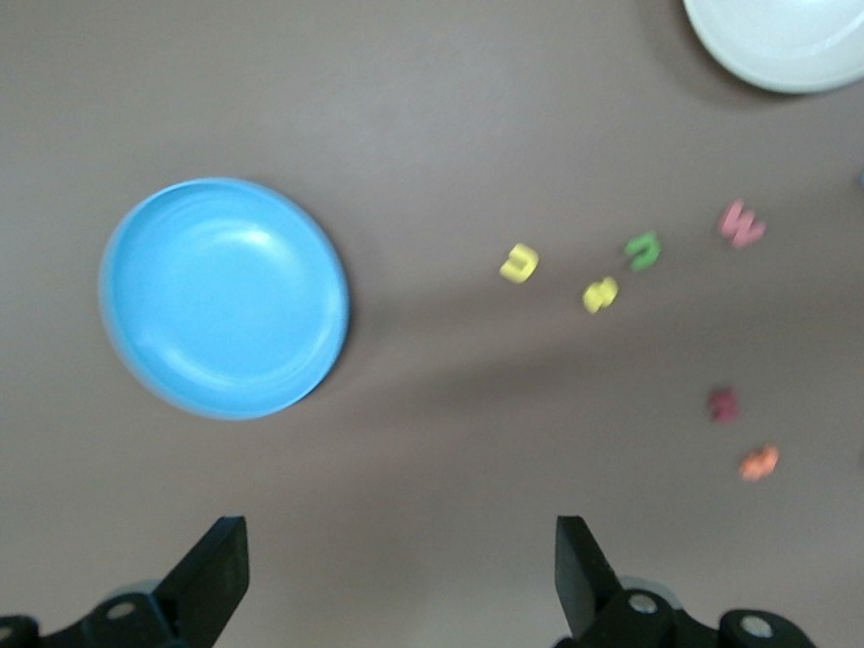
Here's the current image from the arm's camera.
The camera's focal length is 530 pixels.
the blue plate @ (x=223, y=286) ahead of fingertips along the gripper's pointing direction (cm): 28
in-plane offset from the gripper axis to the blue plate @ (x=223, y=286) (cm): left 17, up 7
